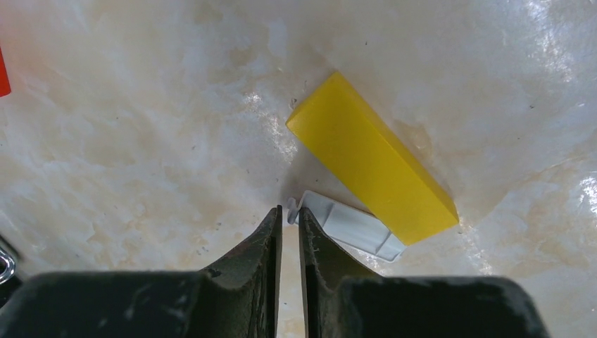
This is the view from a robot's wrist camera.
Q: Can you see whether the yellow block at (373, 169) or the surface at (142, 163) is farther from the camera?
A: the surface at (142, 163)
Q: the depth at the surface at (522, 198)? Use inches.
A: roughly 4.8 inches
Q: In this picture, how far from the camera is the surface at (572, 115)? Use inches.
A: roughly 4.0 inches
